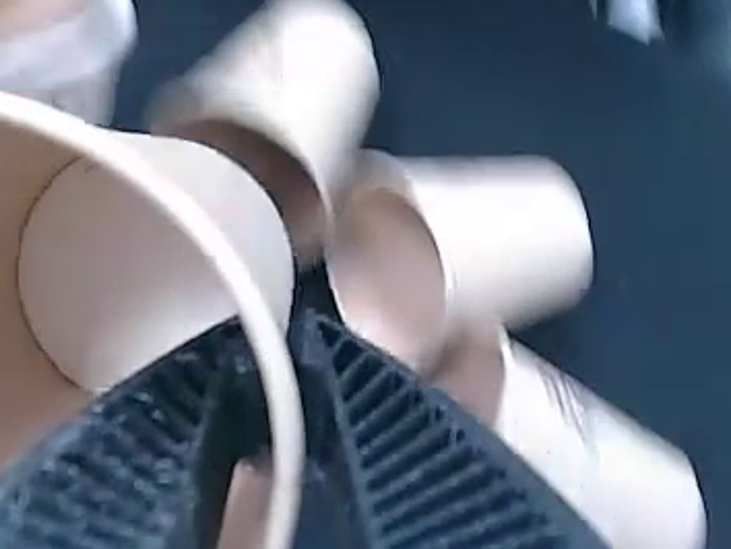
(1) Of the point at (686,143) and the point at (484,190), which lies nearer to the camera?
Options: the point at (484,190) | the point at (686,143)
Solution: the point at (484,190)
(2) Pick the farther one: the point at (366,203) or the point at (100,492).
Options: the point at (100,492) | the point at (366,203)
Solution: the point at (366,203)
(3) Which is farther away in this picture, the point at (705,98) or the point at (542,277)?
Options: the point at (542,277) | the point at (705,98)
Solution: the point at (705,98)
(4) Distance of the point at (83,374) from the lens?
Options: 0.399 metres | 0.197 metres
Solution: 0.197 metres
